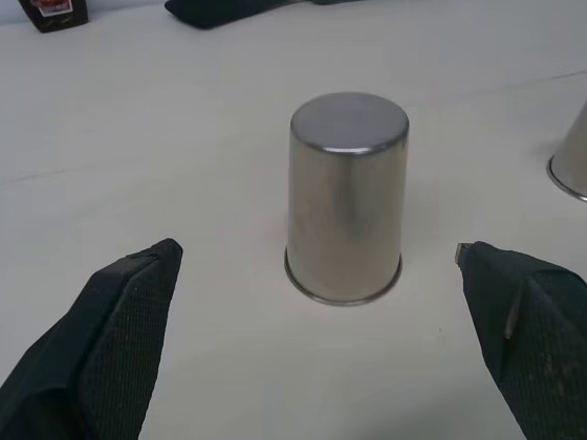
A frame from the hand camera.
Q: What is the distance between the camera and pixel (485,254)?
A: 89 mm.
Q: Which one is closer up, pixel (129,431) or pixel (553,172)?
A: Pixel (129,431).
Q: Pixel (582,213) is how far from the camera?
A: 237 mm.
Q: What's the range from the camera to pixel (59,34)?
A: 550 mm.
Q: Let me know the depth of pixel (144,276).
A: 79 mm.
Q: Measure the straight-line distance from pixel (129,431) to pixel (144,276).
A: 27 mm.
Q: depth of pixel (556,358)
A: 66 mm.
